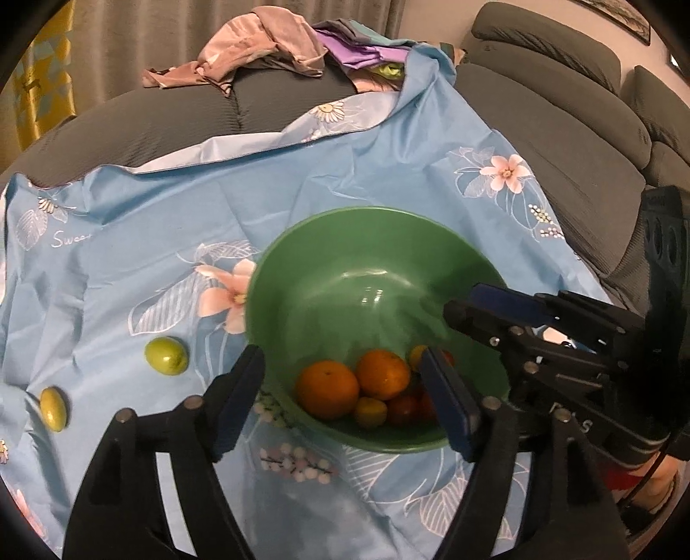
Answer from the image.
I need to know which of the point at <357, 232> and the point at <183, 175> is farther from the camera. point at <183, 175>
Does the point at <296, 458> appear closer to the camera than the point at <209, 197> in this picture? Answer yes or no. Yes.
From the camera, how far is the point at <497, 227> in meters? 0.425
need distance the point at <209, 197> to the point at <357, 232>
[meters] 0.261
